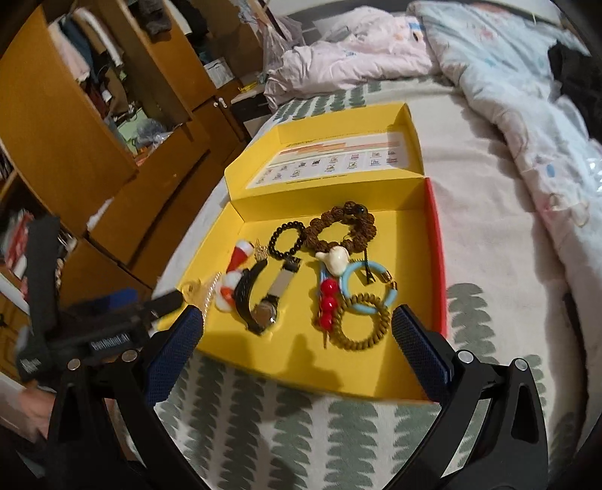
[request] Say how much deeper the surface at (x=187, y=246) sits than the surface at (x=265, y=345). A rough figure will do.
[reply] 217 mm.
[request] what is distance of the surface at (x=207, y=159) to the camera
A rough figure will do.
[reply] 1222 mm.
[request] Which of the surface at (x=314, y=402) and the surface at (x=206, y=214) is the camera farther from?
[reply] The surface at (x=206, y=214).
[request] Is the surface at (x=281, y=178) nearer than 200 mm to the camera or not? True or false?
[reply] False.
